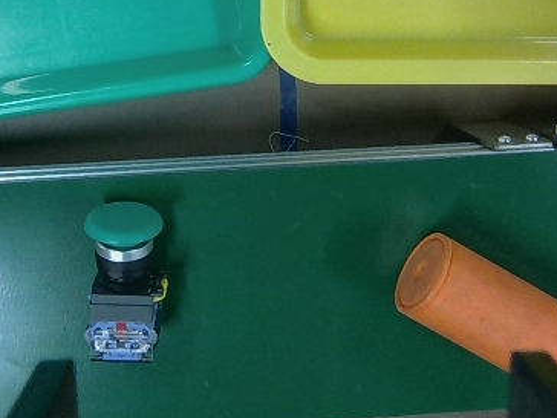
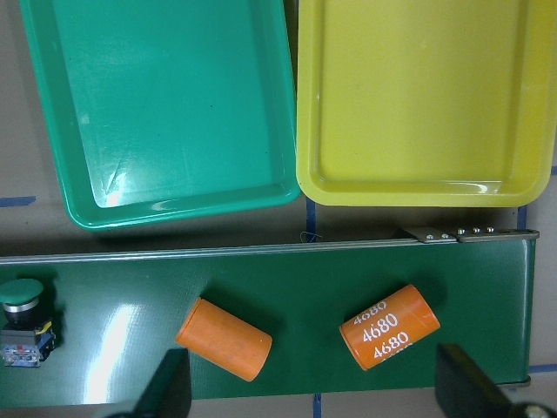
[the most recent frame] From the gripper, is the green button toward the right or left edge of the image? left
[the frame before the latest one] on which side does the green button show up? left
